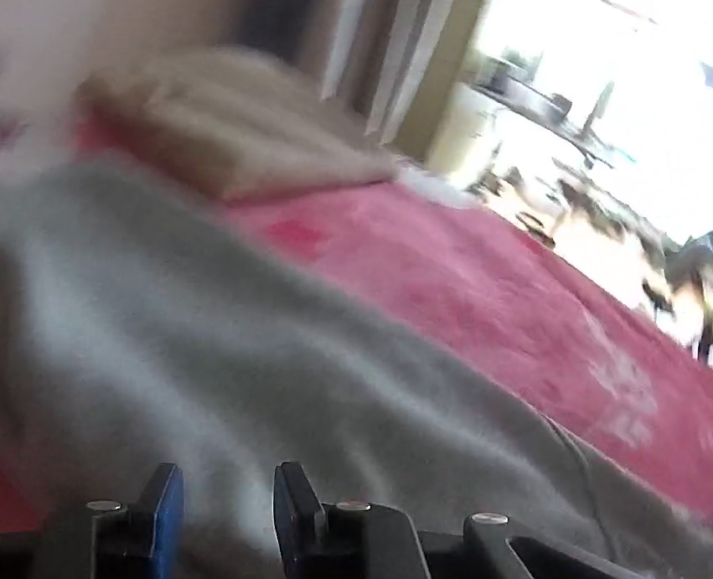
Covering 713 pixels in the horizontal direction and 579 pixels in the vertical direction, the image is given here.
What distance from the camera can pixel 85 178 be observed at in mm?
365

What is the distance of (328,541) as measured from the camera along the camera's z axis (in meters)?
0.096

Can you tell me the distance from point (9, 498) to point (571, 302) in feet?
1.640

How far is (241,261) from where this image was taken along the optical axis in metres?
0.341

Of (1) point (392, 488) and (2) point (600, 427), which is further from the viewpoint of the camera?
(2) point (600, 427)

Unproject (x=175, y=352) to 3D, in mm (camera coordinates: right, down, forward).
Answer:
(-76, 26, 257)

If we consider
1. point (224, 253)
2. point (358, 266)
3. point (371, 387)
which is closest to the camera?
point (371, 387)

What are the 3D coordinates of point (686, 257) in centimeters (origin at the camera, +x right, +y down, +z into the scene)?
(120.1, -13.1, 204.1)

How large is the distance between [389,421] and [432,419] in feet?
0.083

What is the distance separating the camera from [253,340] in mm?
281

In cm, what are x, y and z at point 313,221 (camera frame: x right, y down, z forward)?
(-3.3, -5.3, 48.9)

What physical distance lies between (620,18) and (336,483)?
3068 mm

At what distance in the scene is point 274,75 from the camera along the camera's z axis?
0.647 metres

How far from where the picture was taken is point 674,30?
2621 millimetres

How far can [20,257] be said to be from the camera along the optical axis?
0.252 m

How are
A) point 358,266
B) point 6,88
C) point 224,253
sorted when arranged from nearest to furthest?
point 224,253, point 358,266, point 6,88

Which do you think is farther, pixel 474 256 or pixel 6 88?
pixel 6 88

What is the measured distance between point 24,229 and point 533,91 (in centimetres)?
198.6

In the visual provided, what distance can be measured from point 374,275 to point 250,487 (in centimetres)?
28.1

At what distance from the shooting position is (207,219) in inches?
14.32

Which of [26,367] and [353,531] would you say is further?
[26,367]

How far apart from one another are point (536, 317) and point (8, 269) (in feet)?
1.316

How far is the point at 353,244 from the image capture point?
48.6cm
